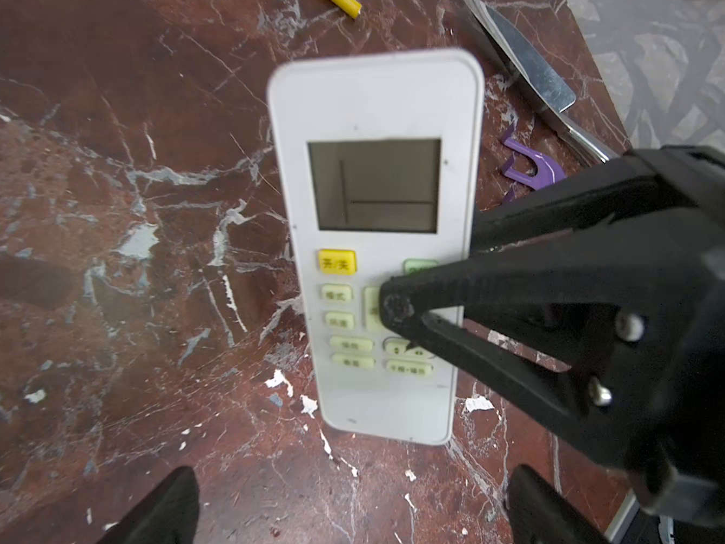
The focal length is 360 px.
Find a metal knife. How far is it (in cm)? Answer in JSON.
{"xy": [526, 64], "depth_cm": 35.1}
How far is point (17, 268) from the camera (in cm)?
16.5
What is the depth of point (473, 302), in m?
0.100
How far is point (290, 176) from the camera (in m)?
0.104
